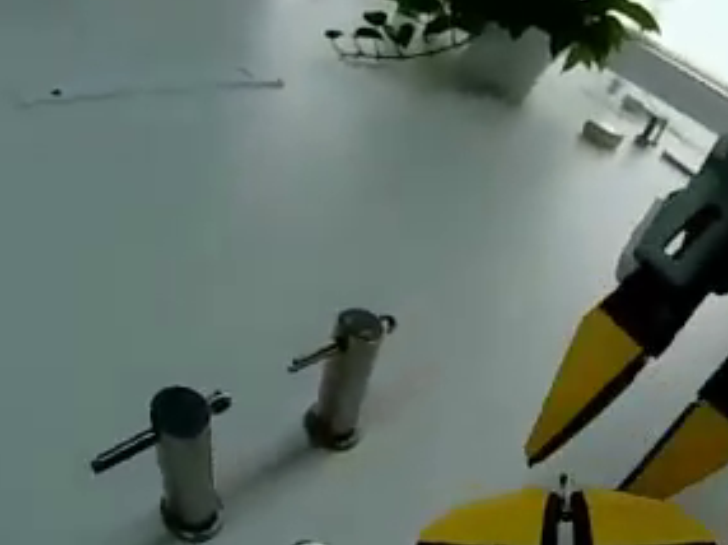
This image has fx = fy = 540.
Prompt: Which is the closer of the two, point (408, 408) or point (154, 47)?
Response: That would be point (408, 408).

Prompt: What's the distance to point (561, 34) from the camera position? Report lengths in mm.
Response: The depth is 701 mm.

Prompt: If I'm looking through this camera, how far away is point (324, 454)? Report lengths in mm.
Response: 231 mm.

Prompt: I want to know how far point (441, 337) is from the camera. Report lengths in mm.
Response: About 314 mm.

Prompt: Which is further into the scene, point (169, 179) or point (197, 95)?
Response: Point (197, 95) sits farther back.

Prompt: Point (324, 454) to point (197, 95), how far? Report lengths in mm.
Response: Looks like 377 mm.

